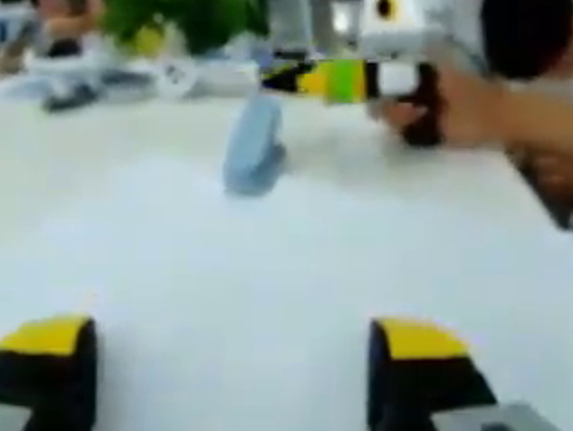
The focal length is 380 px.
What's the as-the-crow-flies distance from the surface at (516,332) to the surface at (54,365)?
15.4cm

Report the depth value at the surface at (161,183).
24.9cm

camera to the surface at (516,332) distance pls
12.8cm

From the camera's point of view, which is nearer: the surface at (9,345) or the surface at (125,51)?
the surface at (9,345)

